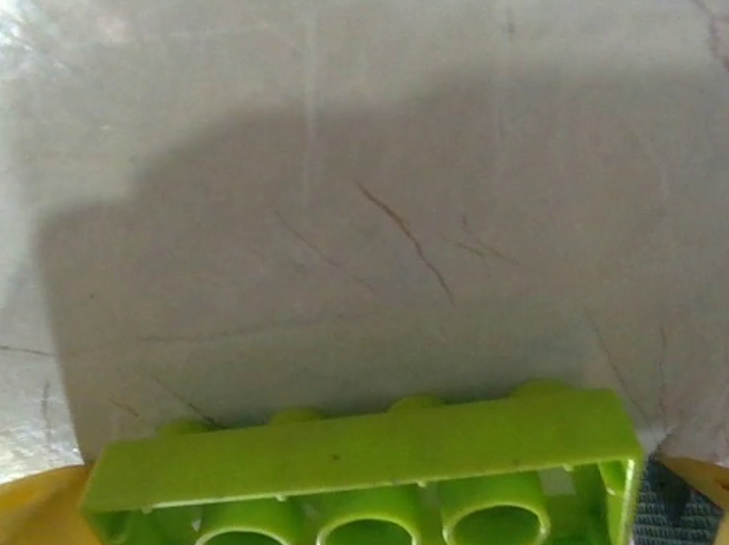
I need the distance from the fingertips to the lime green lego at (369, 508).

Roughly 19 mm.

